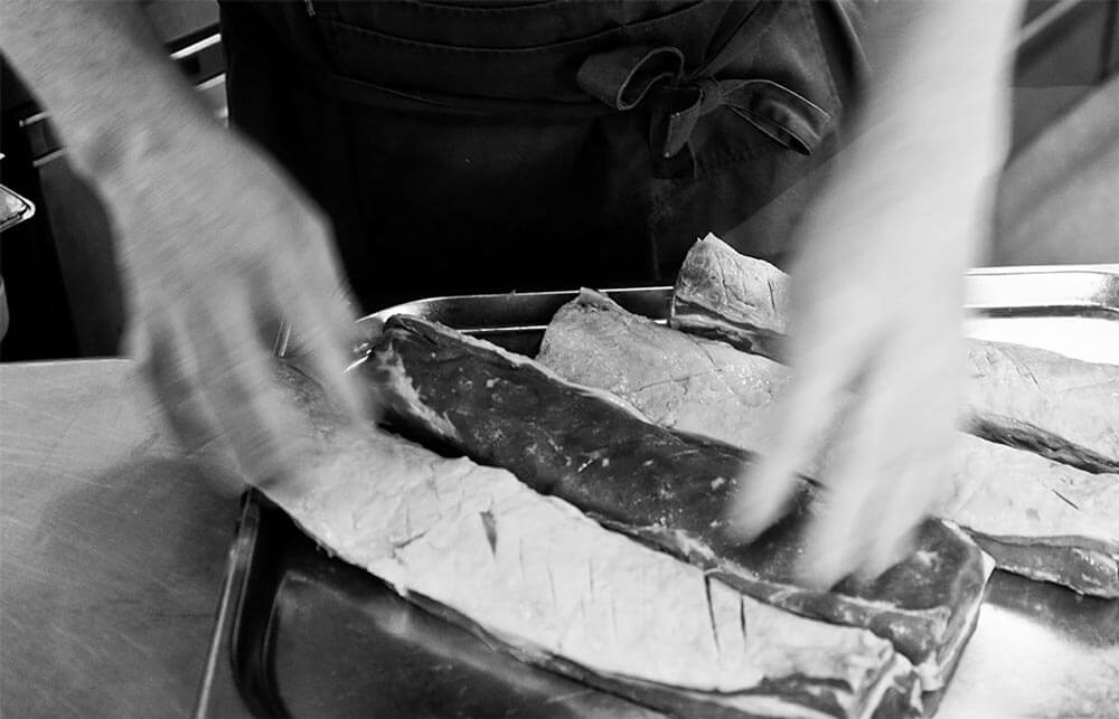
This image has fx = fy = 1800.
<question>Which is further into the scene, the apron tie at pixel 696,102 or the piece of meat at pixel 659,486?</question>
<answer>The apron tie.</answer>
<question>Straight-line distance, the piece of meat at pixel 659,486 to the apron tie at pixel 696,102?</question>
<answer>30.1 centimeters.</answer>
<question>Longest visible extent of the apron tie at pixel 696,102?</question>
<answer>15.6 centimeters.</answer>
